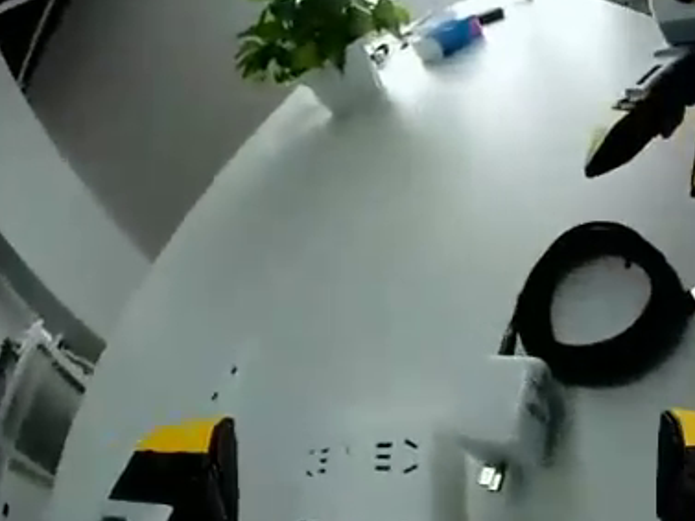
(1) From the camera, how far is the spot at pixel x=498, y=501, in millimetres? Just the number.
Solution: 157
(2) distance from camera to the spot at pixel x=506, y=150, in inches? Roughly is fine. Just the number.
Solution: 14
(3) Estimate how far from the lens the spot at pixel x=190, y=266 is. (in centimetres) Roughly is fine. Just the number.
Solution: 68
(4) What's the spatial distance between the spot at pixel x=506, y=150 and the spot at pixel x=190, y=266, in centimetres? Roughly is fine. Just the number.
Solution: 57
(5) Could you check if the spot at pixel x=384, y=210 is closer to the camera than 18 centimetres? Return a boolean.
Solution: False
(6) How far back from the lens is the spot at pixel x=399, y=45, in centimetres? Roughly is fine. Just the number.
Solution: 108
